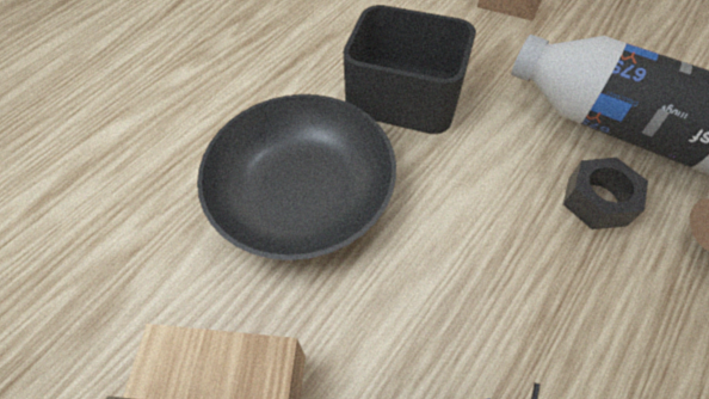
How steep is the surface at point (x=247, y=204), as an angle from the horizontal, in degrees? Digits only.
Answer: 20
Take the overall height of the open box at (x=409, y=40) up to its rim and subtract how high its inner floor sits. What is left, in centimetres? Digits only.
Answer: 4.8
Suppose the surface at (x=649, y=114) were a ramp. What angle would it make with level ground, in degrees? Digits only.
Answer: 64
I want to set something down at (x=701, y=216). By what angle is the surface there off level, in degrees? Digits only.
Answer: 90
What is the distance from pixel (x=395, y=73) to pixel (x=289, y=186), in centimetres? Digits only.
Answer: 10.2
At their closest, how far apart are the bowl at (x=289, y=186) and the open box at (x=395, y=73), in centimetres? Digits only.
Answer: 1.1
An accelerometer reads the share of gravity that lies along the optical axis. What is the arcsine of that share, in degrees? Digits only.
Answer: 59
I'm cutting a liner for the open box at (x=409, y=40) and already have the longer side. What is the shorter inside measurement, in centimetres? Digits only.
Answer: 5.8
